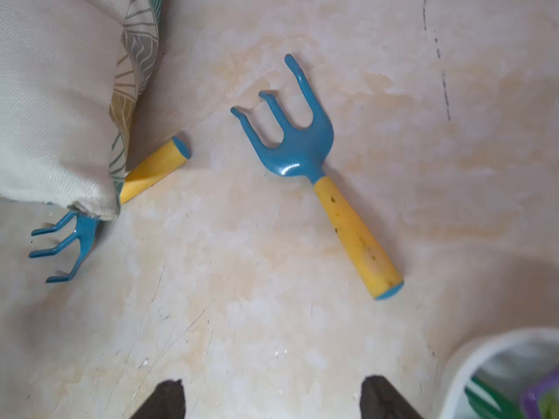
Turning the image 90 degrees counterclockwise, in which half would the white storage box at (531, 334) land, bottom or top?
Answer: top
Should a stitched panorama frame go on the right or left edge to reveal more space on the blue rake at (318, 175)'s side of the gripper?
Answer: right
